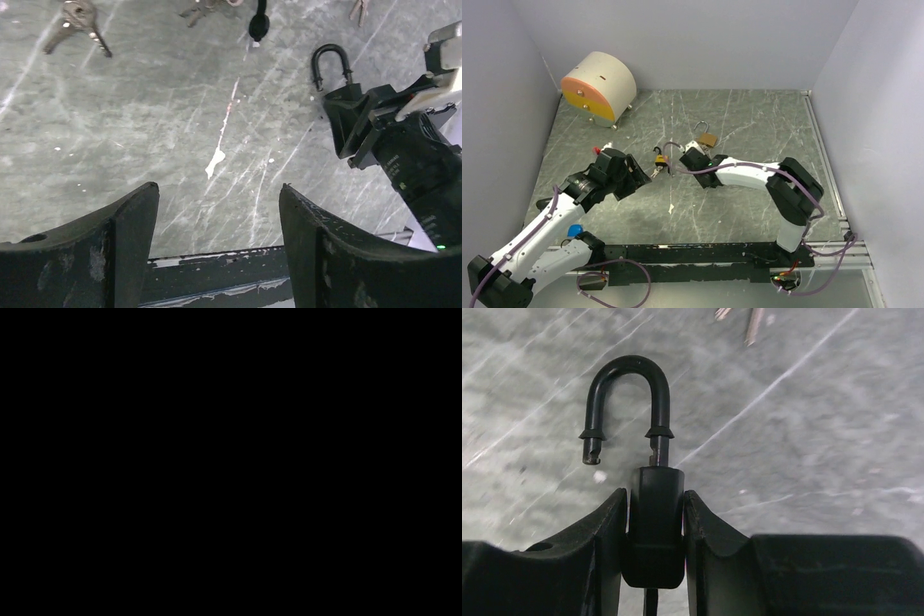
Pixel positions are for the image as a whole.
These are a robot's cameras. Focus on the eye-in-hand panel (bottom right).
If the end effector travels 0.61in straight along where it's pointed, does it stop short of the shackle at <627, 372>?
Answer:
Yes
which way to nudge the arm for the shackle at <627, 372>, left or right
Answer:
Going by the photo, left.
